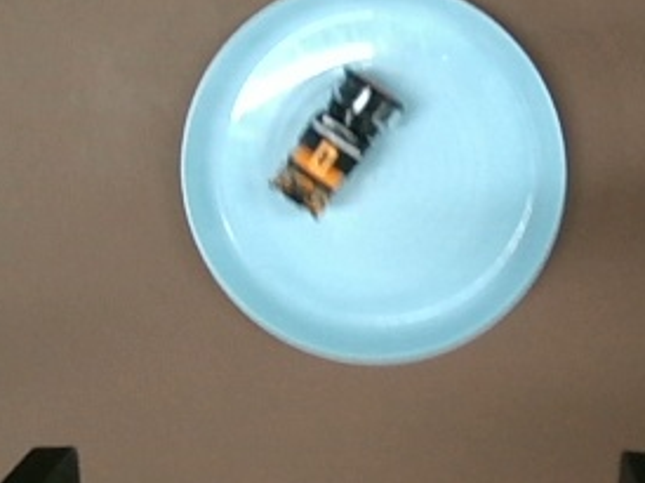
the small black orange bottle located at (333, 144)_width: 2.8 cm.
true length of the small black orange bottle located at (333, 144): 6.6 cm.
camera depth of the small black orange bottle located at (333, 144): 42.2 cm.
